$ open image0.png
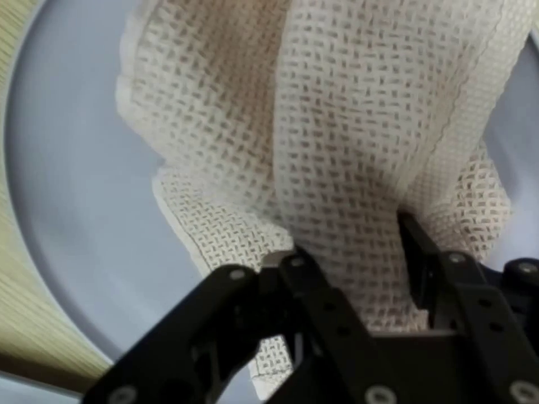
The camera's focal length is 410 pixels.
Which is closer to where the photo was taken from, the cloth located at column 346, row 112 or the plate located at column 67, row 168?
the cloth
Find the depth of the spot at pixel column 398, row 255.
137 mm
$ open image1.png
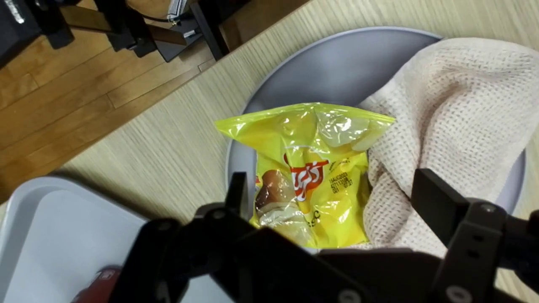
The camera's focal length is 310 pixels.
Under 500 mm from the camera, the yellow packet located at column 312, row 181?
yes
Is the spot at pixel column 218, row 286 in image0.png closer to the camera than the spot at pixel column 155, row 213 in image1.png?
yes
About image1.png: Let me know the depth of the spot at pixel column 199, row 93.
281 mm
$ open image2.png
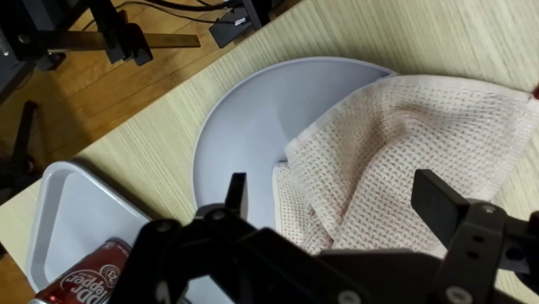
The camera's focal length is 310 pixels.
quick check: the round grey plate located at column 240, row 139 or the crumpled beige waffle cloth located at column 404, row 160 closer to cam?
the crumpled beige waffle cloth
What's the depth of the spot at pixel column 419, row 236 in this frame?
225 mm
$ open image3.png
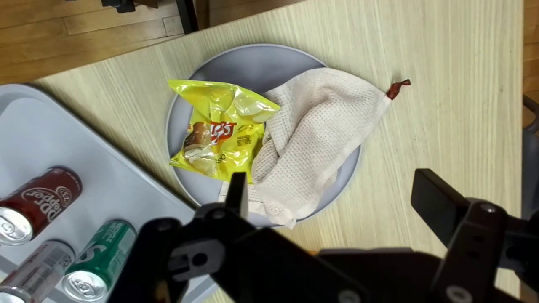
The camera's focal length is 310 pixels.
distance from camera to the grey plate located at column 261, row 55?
383 mm
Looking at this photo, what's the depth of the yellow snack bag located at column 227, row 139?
376 mm
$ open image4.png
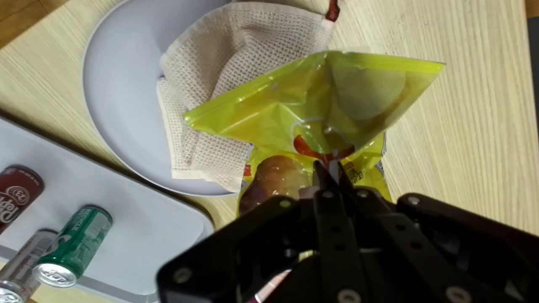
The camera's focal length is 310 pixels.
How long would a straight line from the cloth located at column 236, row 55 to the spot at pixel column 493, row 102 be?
291 mm
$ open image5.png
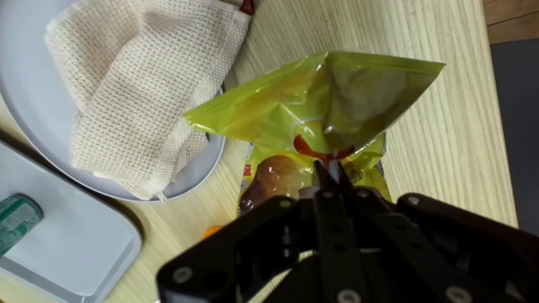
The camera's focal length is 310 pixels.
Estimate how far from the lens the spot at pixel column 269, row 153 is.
176 mm
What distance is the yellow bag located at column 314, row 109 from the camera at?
149 mm
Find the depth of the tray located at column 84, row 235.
470 mm
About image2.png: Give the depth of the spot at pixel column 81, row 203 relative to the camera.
401 mm
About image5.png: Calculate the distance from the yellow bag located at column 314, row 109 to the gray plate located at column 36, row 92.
357 mm
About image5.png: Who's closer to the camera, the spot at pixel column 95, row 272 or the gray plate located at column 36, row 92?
the gray plate located at column 36, row 92
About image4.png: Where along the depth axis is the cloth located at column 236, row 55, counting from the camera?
310 mm
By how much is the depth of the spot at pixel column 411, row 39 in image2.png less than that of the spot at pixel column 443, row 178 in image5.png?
83 mm
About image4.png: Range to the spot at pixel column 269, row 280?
114 mm
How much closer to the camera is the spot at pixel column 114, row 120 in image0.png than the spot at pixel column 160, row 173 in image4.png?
222 mm
